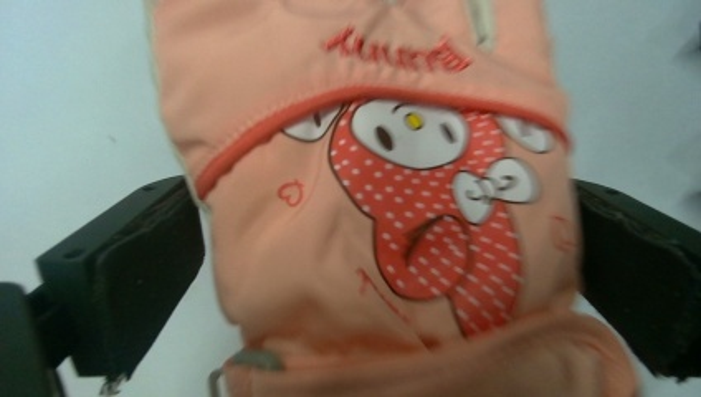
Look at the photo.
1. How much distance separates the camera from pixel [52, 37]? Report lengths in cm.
19.1 centimetres
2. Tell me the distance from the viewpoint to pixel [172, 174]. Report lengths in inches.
6.7 inches
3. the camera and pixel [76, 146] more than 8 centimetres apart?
Yep
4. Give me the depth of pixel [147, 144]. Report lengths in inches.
6.8 inches
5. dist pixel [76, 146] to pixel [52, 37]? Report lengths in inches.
2.7 inches
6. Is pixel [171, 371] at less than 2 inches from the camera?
Nope
